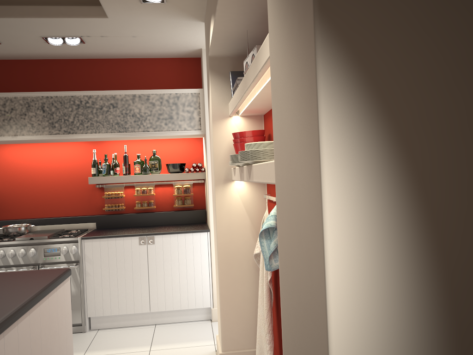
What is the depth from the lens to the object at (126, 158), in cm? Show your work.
Opposite edges: (126, 144), (126, 175)
Physical size across the view: about 37.1 cm
Apparent size = 175 - 144 = 31 px
Focal length: about 410 px
Depth = focal length * physical size / apparent size = 410 * 37.1 / 31 = 490.7 cm
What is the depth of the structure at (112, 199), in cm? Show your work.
Opposite edges: (113, 184), (113, 211)
Physical size across the view: about 33.8 cm
Apparent size = 211 - 184 = 27 px
Depth = focal length * physical size / apparent size = 410 * 33.8 / 27 = 513.3 cm
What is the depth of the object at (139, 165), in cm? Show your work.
Opposite edges: (138, 153), (139, 174)
Physical size across the view: about 25.7 cm
Apparent size = sqrt((139 - 138)^2 + (174 - 153)^2) = 21 px
Depth = focal length * physical size / apparent size = 410 * 25.7 / 21 = 501.8 cm
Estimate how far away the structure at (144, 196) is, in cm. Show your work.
Opposite edges: (144, 183), (144, 210)
Physical size across the view: about 33.8 cm
Apparent size = 210 - 183 = 27 px
Depth = focal length * physical size / apparent size = 410 * 33.8 / 27 = 513.3 cm
